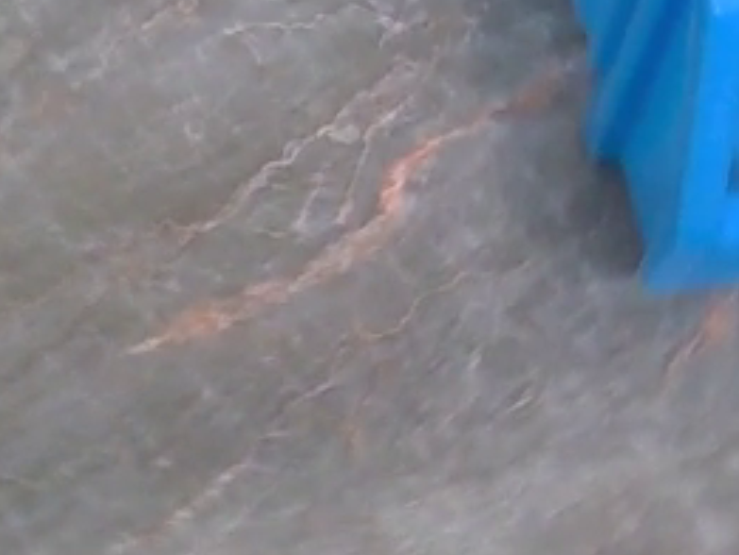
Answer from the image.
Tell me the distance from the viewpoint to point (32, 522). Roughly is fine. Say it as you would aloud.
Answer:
thirty-two centimetres
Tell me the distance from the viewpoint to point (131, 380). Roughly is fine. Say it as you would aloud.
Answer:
thirty-four centimetres
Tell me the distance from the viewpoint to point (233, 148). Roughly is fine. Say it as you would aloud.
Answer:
thirty-seven centimetres
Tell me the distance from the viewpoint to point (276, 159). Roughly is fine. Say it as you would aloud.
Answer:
thirty-seven centimetres
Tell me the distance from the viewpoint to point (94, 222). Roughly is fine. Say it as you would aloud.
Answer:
thirty-six centimetres
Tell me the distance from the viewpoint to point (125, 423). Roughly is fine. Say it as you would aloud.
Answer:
thirty-three centimetres
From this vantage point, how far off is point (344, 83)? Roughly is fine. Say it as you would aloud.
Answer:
thirty-nine centimetres
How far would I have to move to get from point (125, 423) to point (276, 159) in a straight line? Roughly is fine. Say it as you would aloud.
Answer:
ten centimetres
